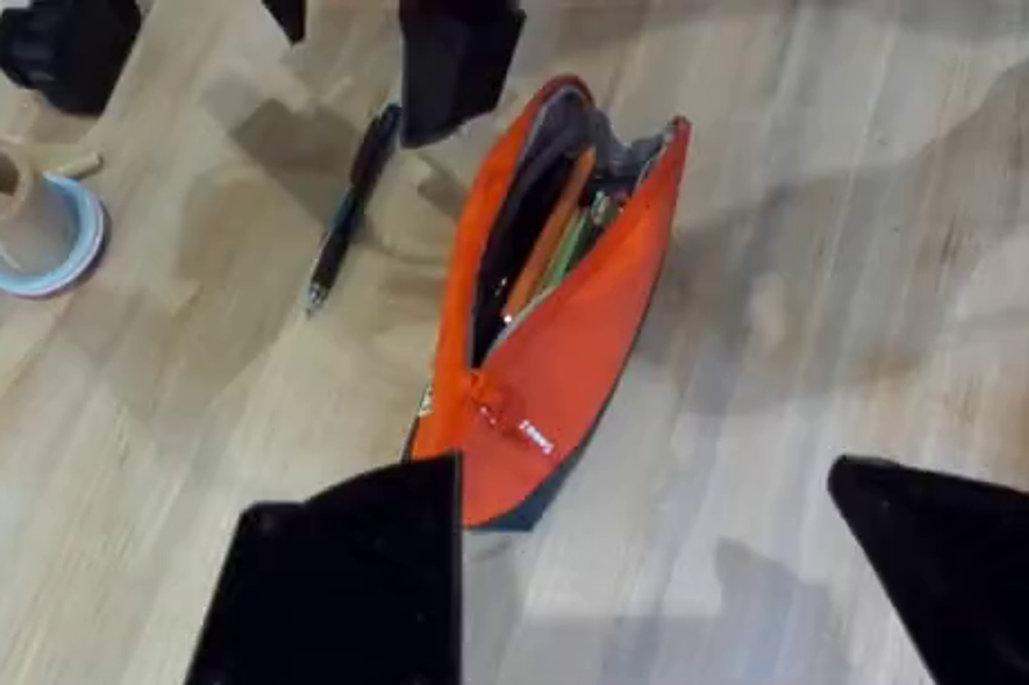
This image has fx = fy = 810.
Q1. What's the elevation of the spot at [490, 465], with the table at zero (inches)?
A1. ~2.5 inches

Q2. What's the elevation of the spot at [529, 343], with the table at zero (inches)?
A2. ~3.5 inches

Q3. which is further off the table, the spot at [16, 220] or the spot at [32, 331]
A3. the spot at [16, 220]

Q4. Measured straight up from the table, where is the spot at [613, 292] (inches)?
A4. ~3.2 inches

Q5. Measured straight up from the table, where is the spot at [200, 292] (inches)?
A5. ~0.0 inches

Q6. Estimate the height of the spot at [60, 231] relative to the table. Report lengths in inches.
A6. ~1.1 inches

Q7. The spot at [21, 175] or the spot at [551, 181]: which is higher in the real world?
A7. the spot at [21, 175]

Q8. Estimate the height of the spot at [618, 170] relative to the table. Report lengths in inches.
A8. ~1.2 inches

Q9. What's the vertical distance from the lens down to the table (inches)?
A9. ~16.3 inches

